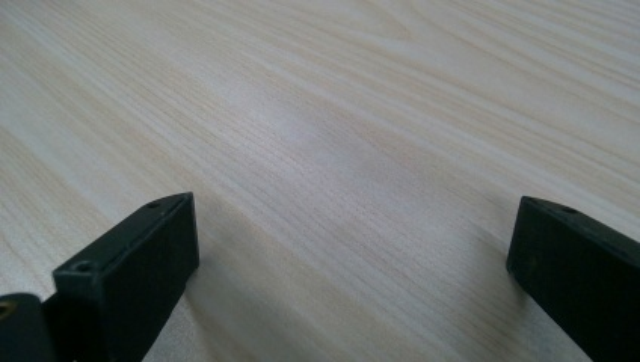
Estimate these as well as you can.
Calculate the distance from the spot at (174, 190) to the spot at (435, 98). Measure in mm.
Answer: It's about 101 mm.
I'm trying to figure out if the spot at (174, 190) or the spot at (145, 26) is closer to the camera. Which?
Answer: The spot at (174, 190) is nearer.
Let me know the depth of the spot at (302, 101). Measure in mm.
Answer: Around 126 mm.
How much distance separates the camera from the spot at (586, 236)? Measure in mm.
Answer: Depth: 64 mm.
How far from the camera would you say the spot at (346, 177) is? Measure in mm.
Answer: It's 111 mm away.
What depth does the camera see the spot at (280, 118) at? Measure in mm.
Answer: About 122 mm.
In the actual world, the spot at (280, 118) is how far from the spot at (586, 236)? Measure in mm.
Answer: The distance is about 95 mm.
